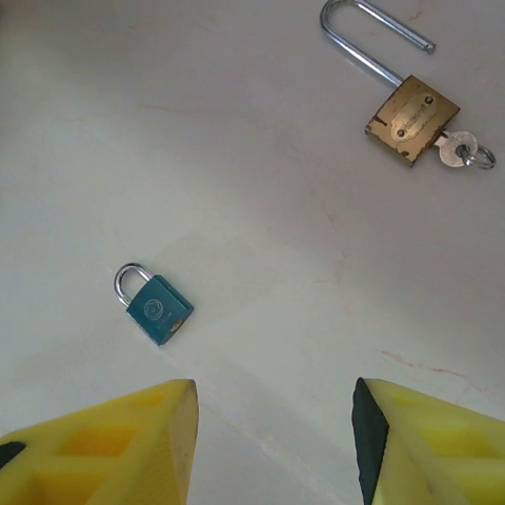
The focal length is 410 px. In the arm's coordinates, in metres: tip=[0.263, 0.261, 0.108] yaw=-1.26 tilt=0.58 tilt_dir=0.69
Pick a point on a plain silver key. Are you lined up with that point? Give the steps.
Plain silver key: at (455, 147)
Going straight down, the gripper lands at: (325, 342)
Error right in the picture: about 0.054 m
Error up in the picture: about 0.083 m
Picture right, in the arm's axes = (cos(yaw), sin(yaw)) = (cos(-1.26), sin(-1.26)) = (0.306, -0.952)
Picture up, in the arm's axes = (-sin(yaw), cos(yaw)) = (0.952, 0.306)
Move = error right * picture right + error up * picture up = 0.054 * (0.306, -0.952) + 0.083 * (0.952, 0.306) = (0.096, -0.026) m
New position = tip + move = (0.263, 0.261) + (0.096, -0.026) = (0.359, 0.235) m
Length of the move = sqrt(0.096^2 + (-0.026)^2) = 0.099 m
Lined up (within 0.02 m)? 0.099 >= 0.02, so no
